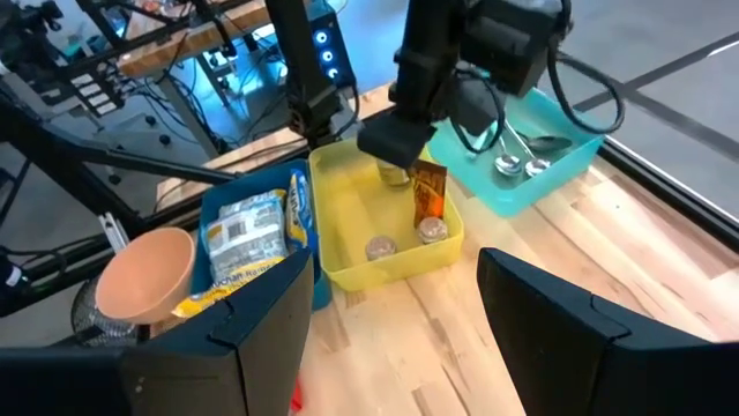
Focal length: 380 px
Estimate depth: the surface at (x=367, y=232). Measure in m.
0.578 meters

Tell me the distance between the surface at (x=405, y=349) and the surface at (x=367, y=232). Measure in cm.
18.9 centimeters

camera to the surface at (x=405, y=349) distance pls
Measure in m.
0.449 meters

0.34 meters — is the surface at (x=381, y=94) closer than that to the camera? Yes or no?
no

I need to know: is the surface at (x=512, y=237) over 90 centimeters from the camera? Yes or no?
no

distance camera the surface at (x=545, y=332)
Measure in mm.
79 millimeters

